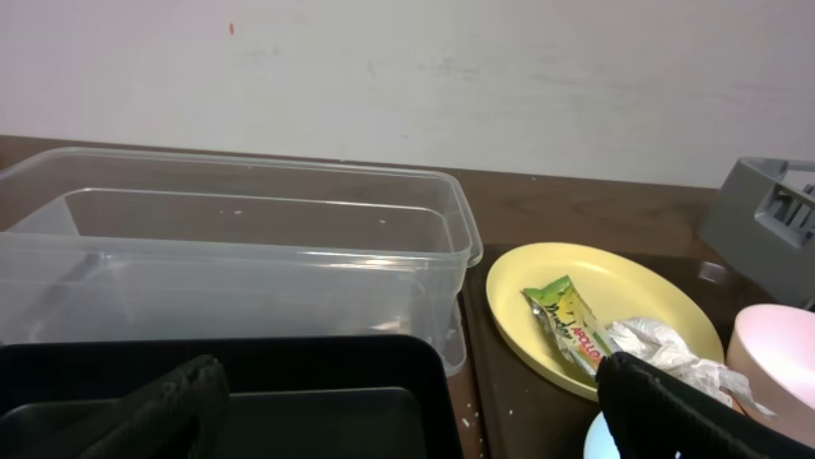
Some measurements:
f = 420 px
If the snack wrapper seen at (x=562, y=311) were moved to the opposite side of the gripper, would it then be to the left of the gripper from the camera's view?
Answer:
yes
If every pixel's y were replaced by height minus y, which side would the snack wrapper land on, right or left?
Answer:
right
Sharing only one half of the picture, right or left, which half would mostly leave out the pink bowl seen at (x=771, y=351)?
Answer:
left
